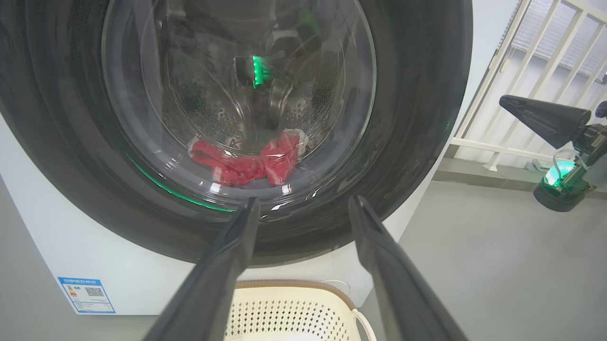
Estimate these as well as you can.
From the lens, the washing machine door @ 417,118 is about 26 cm away.
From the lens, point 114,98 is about 25 cm away.
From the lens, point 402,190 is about 30 cm away.
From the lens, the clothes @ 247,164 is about 37 cm away.
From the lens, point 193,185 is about 32 cm away.
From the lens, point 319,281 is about 44 cm away.
